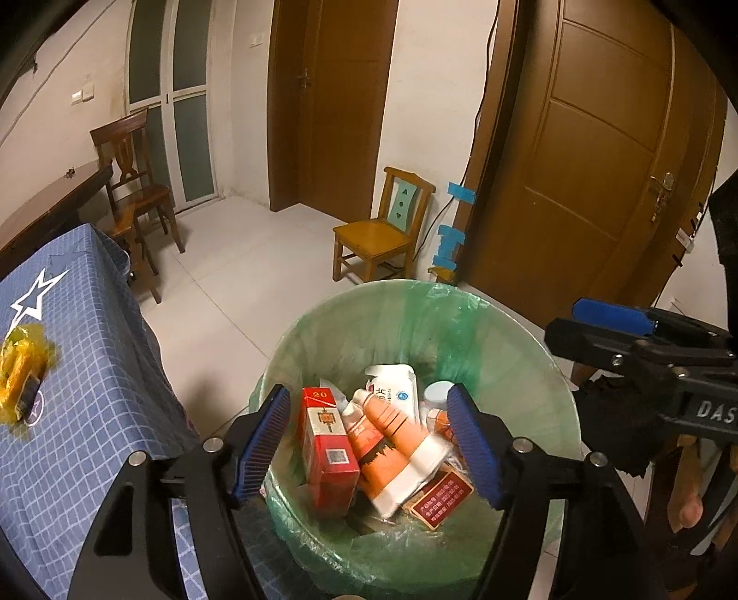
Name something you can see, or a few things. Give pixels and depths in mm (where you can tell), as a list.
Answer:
- yellow wrapper (18, 374)
- small wooden chair (383, 236): 1147 mm
- orange carton (392, 443): 198 mm
- red box (327, 443): 157 mm
- green-lined trash bin (531, 333)
- table (92, 369)

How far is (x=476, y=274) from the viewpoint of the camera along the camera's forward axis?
4.450 feet

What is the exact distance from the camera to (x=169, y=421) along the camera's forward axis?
0.208m

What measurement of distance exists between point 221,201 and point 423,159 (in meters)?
1.722

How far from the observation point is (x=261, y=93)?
1272 mm

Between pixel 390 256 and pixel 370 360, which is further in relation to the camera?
pixel 390 256

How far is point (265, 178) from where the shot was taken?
1.695 m

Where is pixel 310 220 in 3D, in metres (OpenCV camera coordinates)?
(-0.380, -0.612, 1.753)

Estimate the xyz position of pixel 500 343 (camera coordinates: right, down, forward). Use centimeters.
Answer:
(12.2, 2.6, 24.2)

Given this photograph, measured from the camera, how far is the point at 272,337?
3.507ft

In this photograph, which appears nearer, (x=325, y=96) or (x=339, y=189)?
(x=325, y=96)

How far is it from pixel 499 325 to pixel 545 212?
1052 mm

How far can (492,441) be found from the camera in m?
0.075

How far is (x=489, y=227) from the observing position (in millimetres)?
1174

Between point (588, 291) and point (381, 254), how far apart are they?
95.3 centimetres

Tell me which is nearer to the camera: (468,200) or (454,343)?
(454,343)

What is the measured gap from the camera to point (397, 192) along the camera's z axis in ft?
3.654

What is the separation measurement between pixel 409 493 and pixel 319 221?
69.35 inches
